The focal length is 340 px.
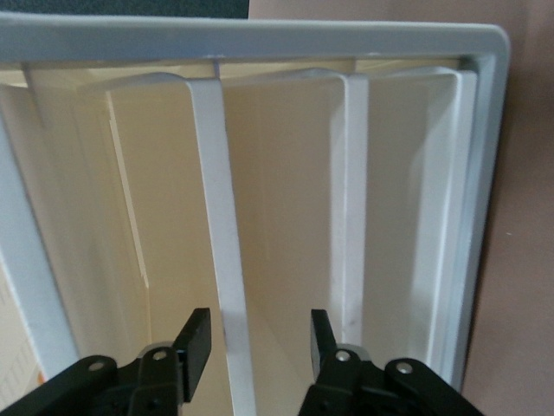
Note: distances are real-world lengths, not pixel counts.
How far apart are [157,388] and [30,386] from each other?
214 mm

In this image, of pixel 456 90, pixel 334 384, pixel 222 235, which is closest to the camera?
pixel 334 384

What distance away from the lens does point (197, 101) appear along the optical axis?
11.9 centimetres

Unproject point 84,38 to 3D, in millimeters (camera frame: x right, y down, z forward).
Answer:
(-59, -52, 100)

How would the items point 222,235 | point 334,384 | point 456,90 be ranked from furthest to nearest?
1. point 456,90
2. point 222,235
3. point 334,384

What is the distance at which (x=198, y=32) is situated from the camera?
111 mm

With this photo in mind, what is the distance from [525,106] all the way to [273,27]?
0.463 feet

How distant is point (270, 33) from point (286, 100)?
0.133 meters

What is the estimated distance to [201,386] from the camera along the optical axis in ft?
0.883

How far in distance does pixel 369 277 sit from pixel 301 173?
104 millimetres

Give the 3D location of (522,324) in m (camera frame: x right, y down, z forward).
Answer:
(0.138, 0.064, 0.189)

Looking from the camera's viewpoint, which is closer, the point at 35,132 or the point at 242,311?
the point at 35,132

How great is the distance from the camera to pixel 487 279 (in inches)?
8.08

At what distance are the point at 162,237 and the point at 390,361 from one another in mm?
404

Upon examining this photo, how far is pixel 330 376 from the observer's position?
4.03 inches

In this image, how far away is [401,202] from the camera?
23.3 centimetres

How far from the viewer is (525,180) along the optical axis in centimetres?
17.7

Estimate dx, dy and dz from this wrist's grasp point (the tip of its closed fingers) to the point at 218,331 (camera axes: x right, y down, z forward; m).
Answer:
(-0.031, 0.018, 0.059)

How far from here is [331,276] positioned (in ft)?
0.682

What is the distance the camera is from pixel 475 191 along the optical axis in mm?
187

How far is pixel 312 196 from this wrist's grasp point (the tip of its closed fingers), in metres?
0.104

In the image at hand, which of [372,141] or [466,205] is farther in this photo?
[372,141]

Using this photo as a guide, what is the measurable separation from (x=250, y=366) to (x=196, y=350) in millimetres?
33

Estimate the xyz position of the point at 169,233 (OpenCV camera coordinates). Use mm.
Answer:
(-153, 30, 464)

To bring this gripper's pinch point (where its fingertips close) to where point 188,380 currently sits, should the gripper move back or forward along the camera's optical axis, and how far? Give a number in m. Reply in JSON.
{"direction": "back", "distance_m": 0.040}

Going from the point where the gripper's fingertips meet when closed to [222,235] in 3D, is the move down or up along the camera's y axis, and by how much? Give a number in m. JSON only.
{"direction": "up", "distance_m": 0.053}
